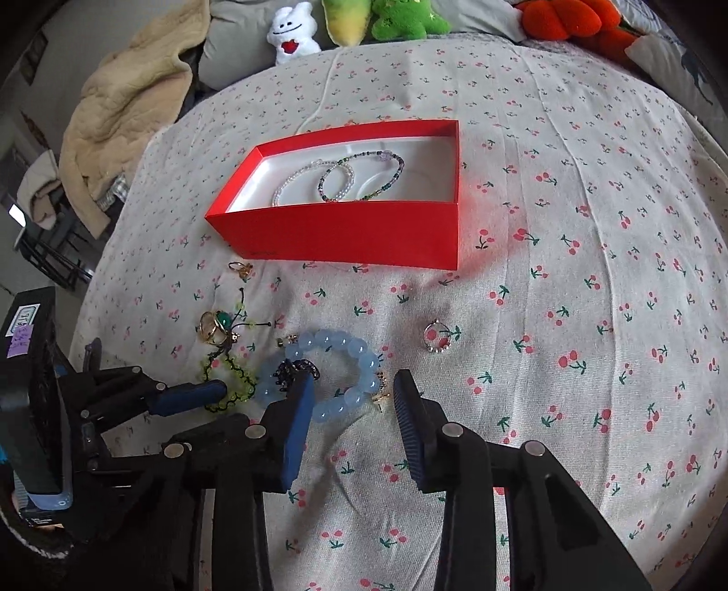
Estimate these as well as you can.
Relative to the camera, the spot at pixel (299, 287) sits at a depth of 8 in.
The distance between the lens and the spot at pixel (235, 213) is 7 in.
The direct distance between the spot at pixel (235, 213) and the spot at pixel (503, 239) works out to 7 in.
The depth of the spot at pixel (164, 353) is 8 in.
